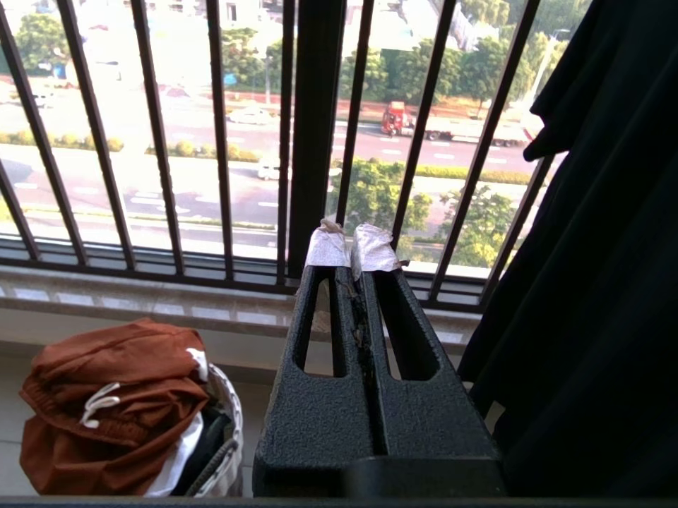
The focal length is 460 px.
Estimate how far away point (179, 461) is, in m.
0.71
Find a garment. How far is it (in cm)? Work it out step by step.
Position in the image: (99, 446)
Edge pixels: (31, 407), (203, 407)
Apparent size = 203 - 31 = 172 px
Real size ~ 27.1 cm
Depth = focal length * real size / apparent size = 460 * 27.1 / 172 = 72.5 cm
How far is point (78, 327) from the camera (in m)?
1.24
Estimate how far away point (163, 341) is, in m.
0.81
